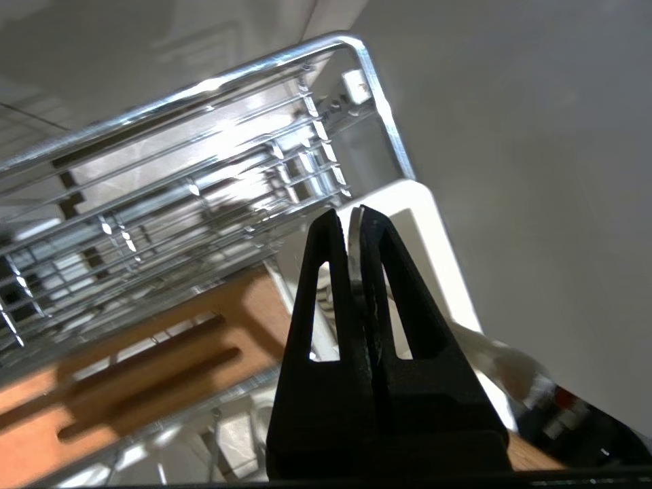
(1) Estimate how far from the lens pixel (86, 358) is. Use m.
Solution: Approximately 0.201 m.
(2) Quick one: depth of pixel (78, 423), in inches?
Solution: Approximately 8.0 in.
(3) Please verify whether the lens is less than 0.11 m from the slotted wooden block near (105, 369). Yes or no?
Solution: No.
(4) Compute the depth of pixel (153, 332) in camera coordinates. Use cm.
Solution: Approximately 20.4 cm.
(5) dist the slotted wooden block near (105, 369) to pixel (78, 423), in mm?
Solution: Approximately 29 mm.
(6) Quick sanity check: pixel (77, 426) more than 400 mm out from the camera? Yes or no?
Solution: No.
